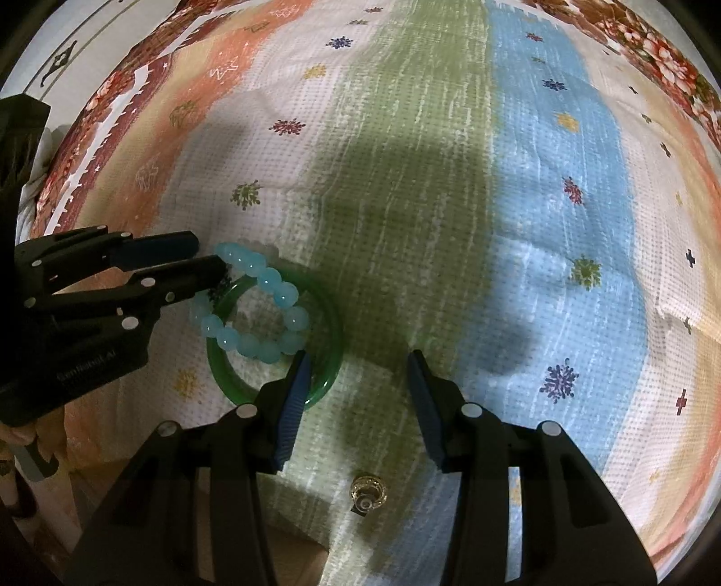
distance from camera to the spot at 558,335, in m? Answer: 0.110m
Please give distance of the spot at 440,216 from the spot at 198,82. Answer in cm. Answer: 28.6cm
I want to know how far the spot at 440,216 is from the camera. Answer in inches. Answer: 5.1in
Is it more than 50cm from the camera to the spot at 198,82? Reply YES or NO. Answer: NO
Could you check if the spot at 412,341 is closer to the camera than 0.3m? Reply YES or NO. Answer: YES
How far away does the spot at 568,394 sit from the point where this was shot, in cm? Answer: 10.4cm
